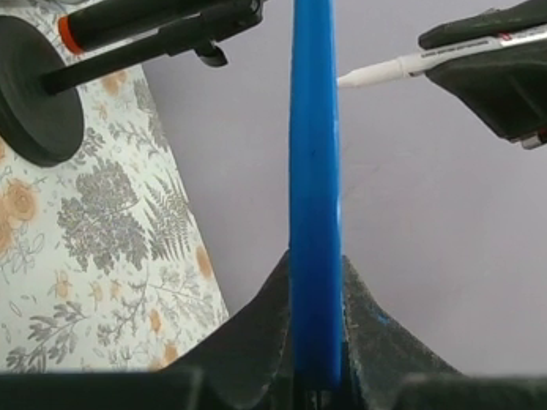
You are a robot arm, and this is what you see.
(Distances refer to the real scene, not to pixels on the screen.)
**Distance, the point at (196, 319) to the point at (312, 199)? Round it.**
60 cm

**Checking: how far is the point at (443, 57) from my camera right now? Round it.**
26 cm

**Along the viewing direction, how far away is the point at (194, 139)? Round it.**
79 cm

